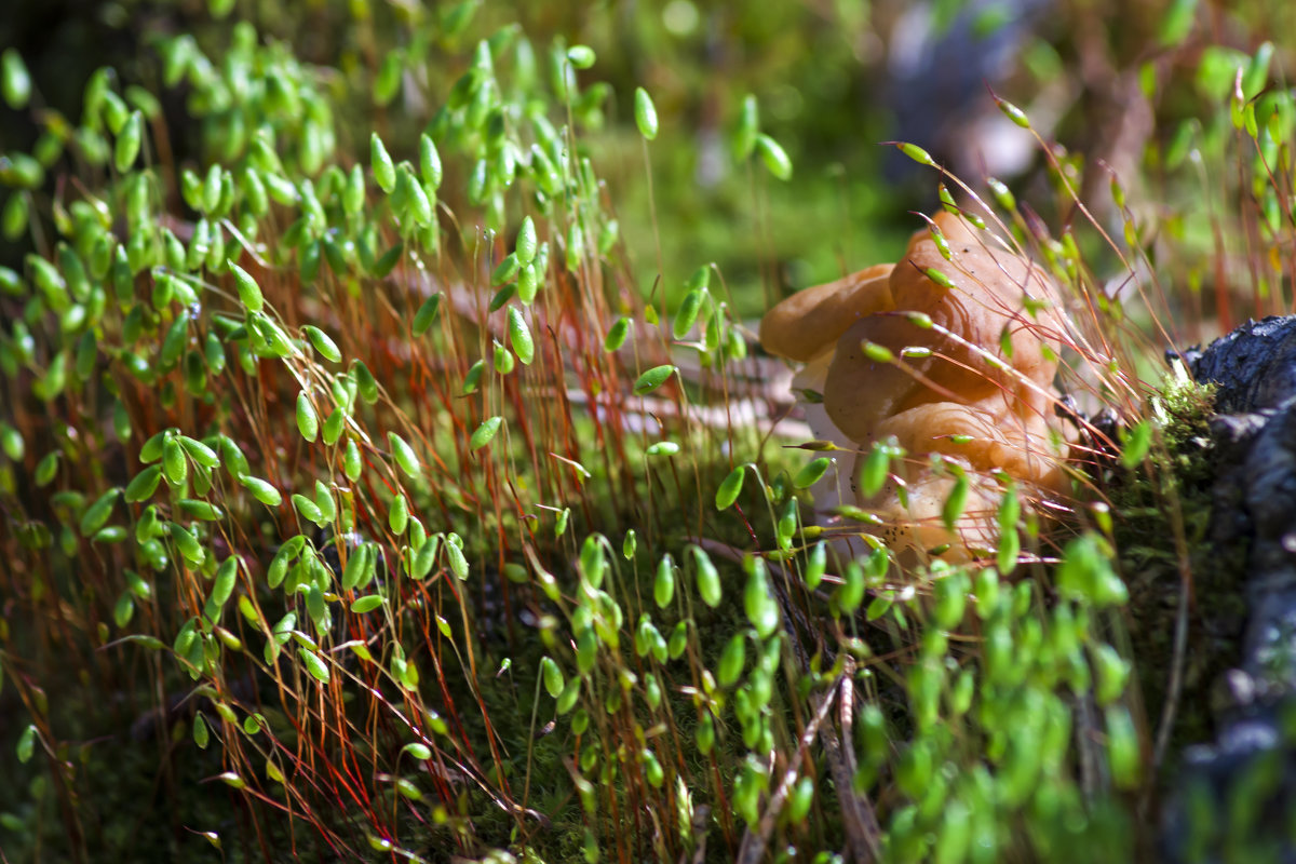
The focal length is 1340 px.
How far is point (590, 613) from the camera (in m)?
0.075
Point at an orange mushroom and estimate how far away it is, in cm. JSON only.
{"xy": [934, 383], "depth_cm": 8.7}
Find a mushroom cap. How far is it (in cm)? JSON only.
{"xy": [950, 358], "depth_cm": 8.8}
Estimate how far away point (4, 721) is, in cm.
12.2
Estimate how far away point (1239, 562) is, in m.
0.079
